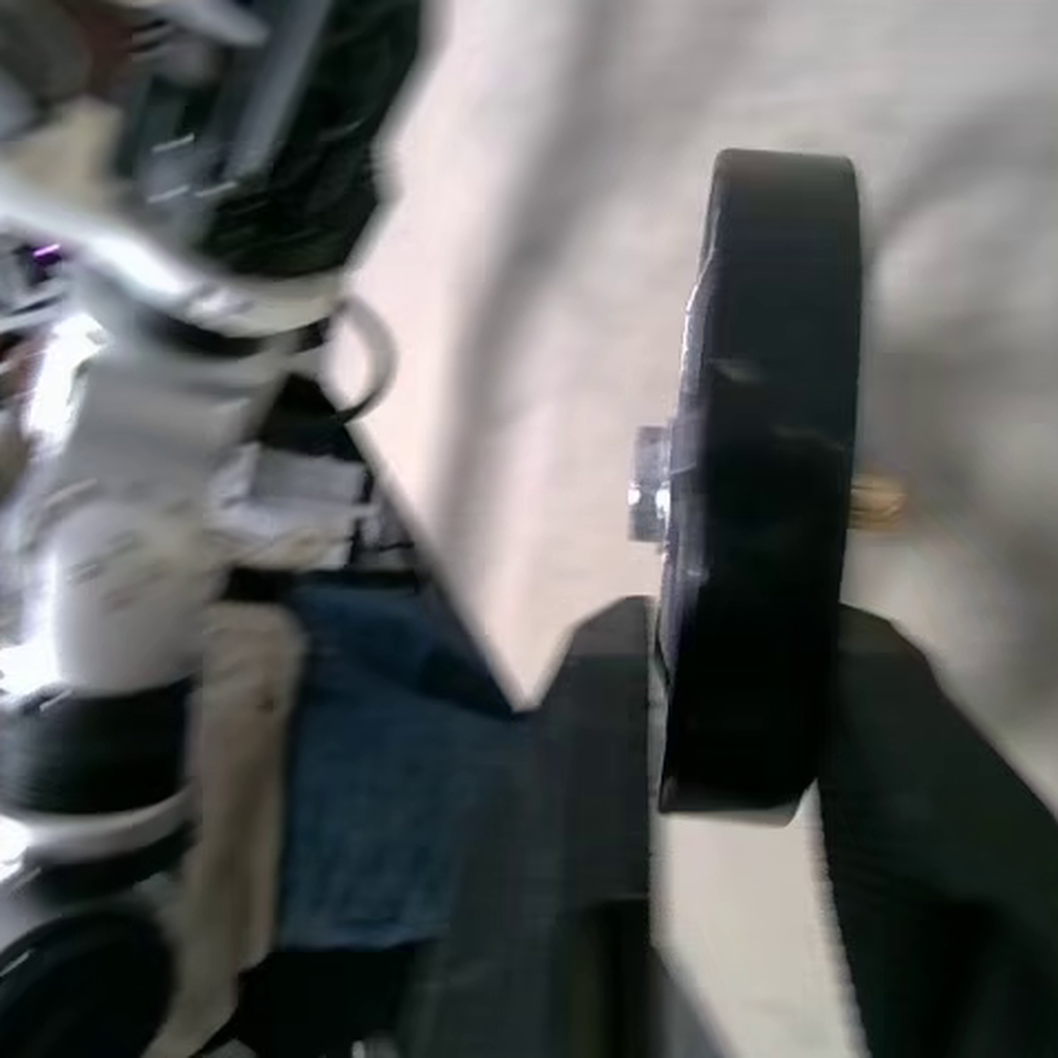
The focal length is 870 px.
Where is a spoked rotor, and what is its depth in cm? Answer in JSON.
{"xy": [770, 439], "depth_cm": 7.2}
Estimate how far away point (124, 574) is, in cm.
25.8
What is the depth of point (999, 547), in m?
0.128
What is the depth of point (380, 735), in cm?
89.9
